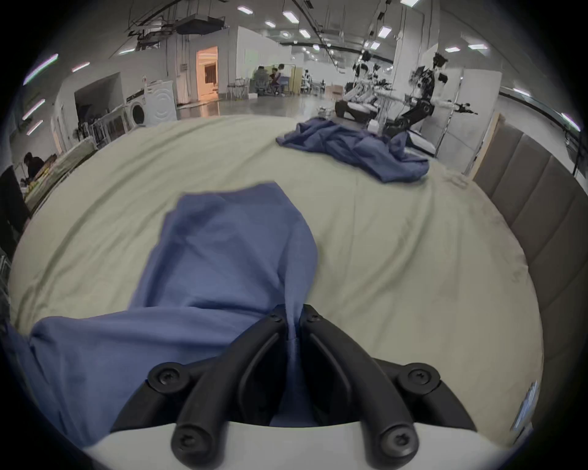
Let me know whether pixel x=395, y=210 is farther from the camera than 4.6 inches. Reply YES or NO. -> YES
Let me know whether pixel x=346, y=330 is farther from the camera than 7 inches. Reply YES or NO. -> NO
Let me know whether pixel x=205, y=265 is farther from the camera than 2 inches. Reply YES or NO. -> YES
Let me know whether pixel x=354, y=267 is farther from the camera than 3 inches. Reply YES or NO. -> YES
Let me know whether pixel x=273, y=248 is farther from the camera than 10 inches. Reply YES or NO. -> NO
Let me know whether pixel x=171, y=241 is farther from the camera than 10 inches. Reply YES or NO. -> NO
